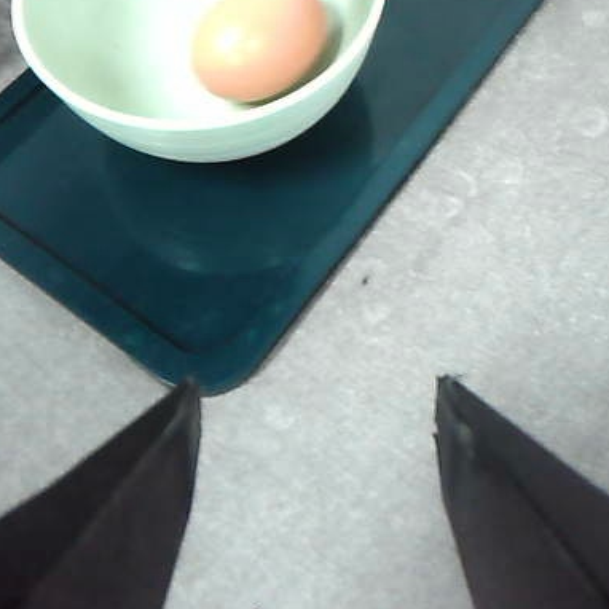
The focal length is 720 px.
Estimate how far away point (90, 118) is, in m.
0.244
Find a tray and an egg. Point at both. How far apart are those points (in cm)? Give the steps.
Tray: at (193, 263), depth ≈ 27.5 cm
Egg: at (260, 40), depth ≈ 27.7 cm
Offset in the image plane ≈ 8.9 cm
Depth offset = 27.7 - 27.5 = 0.2 cm
Distance = √(offset in the image plane² + depth offset²) = √(8.9² + 0.2²) = 8.9 cm
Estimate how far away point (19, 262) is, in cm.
27.4
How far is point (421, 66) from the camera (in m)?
0.313
